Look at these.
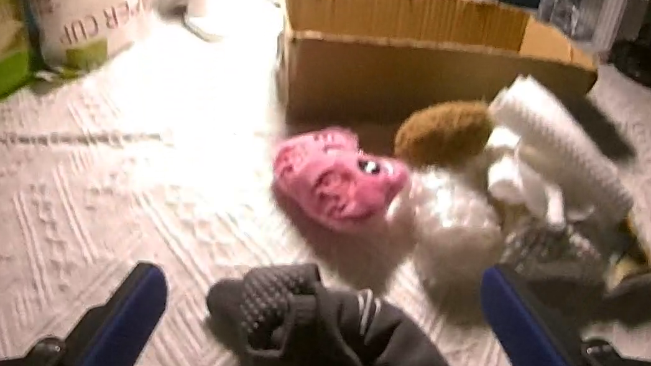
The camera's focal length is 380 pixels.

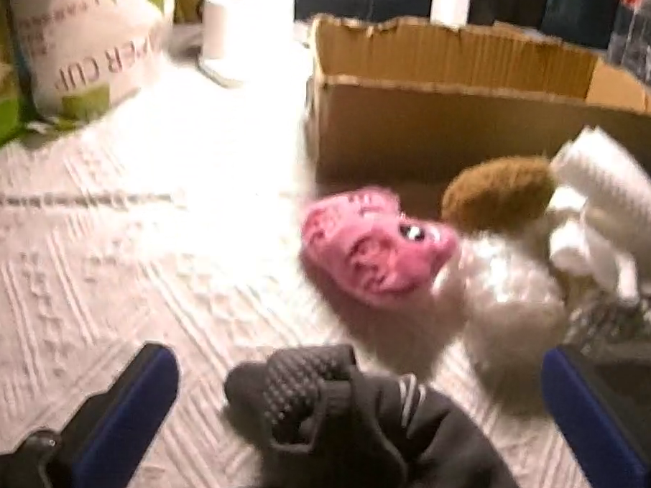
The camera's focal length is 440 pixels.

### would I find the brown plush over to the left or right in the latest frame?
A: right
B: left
A

